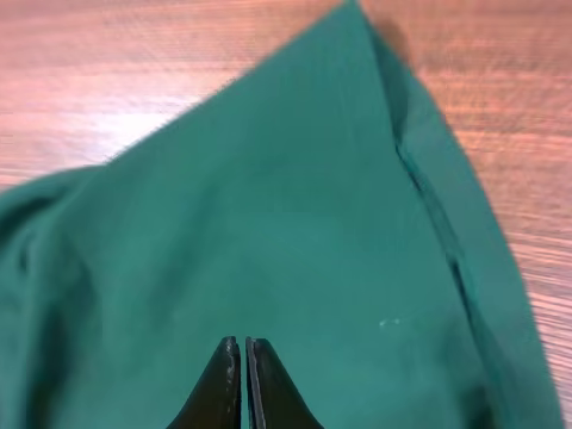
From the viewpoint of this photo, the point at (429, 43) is 190 millimetres away.
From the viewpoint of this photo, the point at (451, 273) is 178 millimetres away.
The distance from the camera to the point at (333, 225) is 193 millimetres.
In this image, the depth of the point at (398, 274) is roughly 183 millimetres.
